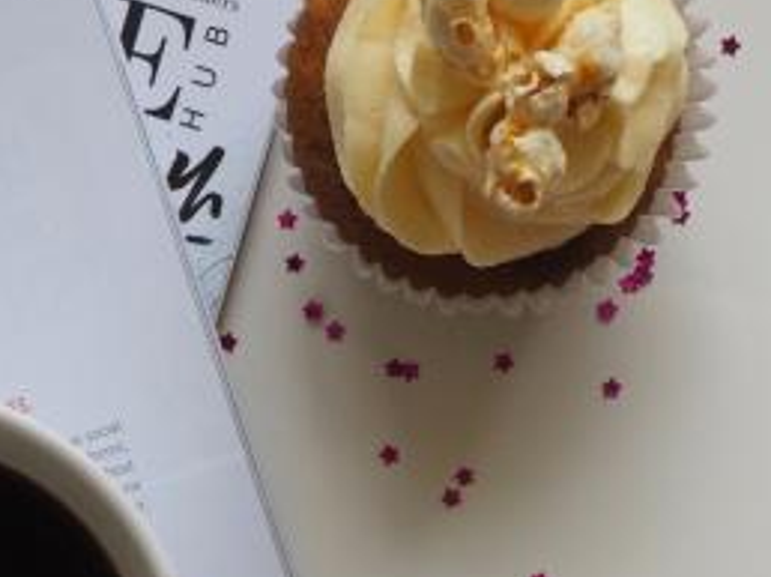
Prompt: For the log: distance between the point at (512, 136) and the cupcake at (488, 91)?
Response: 0.9 centimeters

Prompt: For the log: distance between the white paper cupcake liner at (638, 231) and the point at (360, 429)?
Response: 6.2 centimeters

Prompt: For the log: distance between the point at (467, 88) and the point at (476, 186)?
Response: 1.7 centimeters

Prompt: depth of the white paper cupcake liner
Response: 51.1 centimeters

Prompt: How far back from the lens is the cupcake?
Response: 46.1 centimeters

